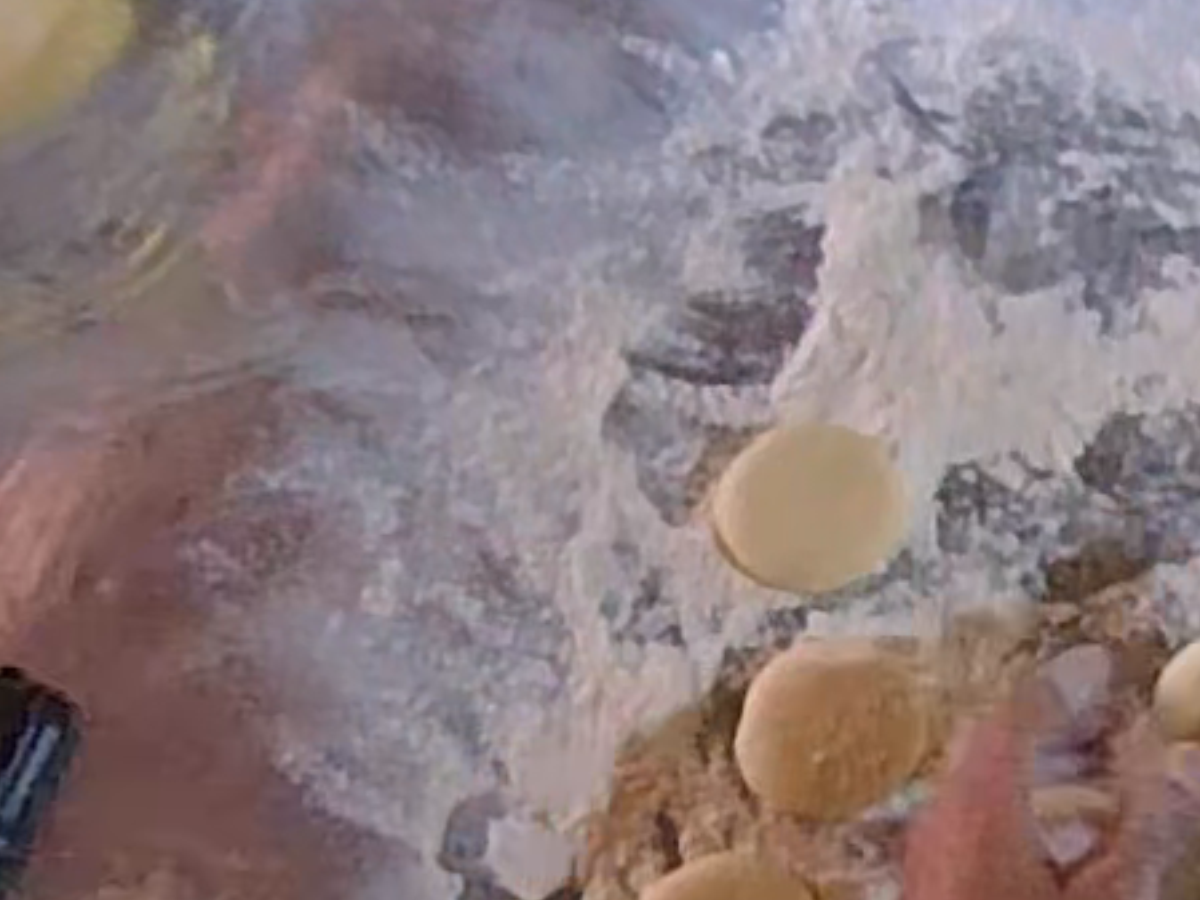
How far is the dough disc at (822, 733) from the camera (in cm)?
55.7
